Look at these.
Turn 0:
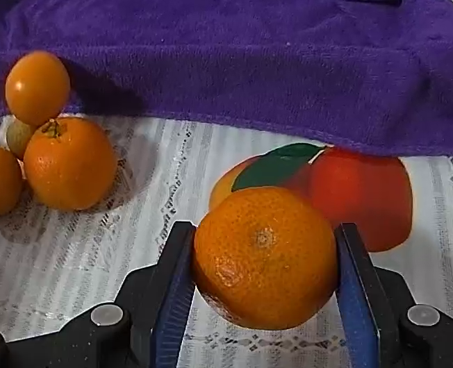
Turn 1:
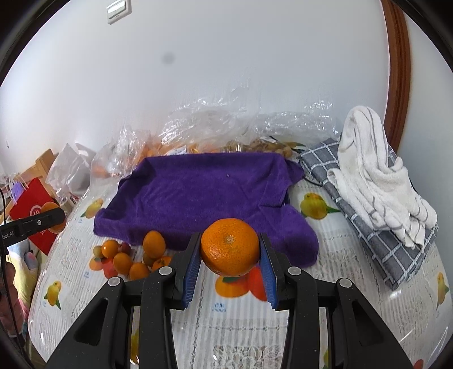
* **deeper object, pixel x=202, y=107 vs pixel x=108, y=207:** pixel x=202, y=107
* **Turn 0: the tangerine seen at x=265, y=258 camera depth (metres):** 0.097
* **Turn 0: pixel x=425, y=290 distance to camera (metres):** 0.141
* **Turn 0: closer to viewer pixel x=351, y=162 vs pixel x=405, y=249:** pixel x=405, y=249
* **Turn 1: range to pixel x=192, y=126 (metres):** 0.397
